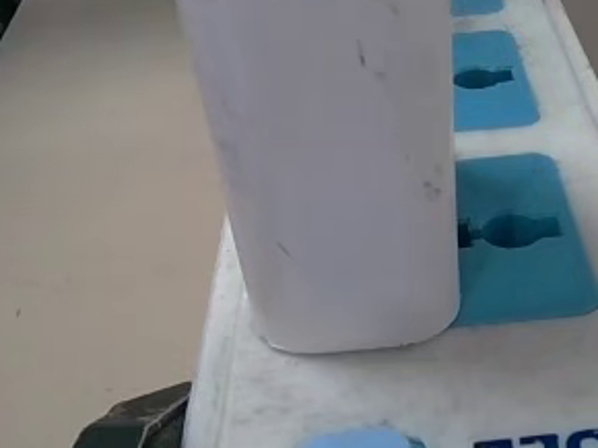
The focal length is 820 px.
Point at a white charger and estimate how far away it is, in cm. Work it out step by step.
Position in the image: (330, 110)
Opposite edges: (203, 98), (452, 90)
Apparent size = sqrt((452 - 203)**2 + (98 - 90)**2) = 249 px
Physical size ~ 2.2 cm
Distance = focal length * physical size / apparent size = 820 * 2.2 / 249 = 7.2 cm
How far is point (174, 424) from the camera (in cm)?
8.2
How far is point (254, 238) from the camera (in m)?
0.076
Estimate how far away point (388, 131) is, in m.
0.071
